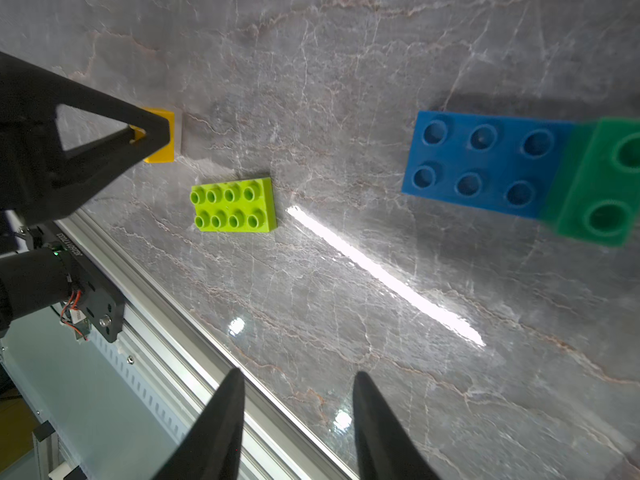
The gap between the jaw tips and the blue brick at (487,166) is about 0.102 m.
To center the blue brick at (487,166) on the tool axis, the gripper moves 0.070 m right and 0.063 m up.
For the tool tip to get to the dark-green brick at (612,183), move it 0.085 m right, 0.066 m up and 0.009 m forward.
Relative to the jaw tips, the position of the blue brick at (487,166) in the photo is higher.
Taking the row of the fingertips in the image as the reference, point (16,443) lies below it.
